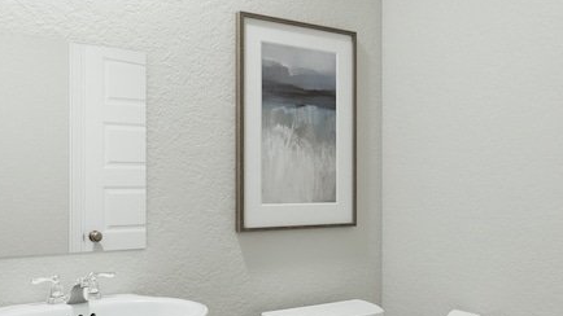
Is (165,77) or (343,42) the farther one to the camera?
(343,42)

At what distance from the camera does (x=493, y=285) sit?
2010mm

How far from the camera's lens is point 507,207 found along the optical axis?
1977 millimetres

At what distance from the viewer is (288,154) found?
2154mm

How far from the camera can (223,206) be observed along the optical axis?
2003 mm

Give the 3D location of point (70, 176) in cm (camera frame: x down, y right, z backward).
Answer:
(6, -63, -169)

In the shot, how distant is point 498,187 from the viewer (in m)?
2.00

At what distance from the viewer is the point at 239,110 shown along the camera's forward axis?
2.03 meters

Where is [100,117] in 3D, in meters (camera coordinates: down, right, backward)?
(-0.13, -0.55, -1.75)

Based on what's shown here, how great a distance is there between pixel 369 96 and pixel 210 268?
0.97 meters

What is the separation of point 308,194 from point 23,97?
1058 millimetres

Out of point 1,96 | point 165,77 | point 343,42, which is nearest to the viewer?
point 1,96

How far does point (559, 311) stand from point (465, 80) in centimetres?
83

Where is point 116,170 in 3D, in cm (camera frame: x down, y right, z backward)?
(4, -51, -177)

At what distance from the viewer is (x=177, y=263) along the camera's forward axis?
6.20ft

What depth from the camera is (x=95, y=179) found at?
5.71 ft

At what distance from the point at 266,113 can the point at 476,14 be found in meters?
0.81

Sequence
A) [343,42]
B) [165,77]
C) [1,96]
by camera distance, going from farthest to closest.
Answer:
[343,42] > [165,77] > [1,96]

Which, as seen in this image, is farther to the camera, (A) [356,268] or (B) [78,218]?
(A) [356,268]

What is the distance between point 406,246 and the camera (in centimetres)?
232

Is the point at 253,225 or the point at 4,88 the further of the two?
the point at 253,225

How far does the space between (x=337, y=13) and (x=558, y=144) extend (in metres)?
0.95

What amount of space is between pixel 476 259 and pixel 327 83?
84 cm
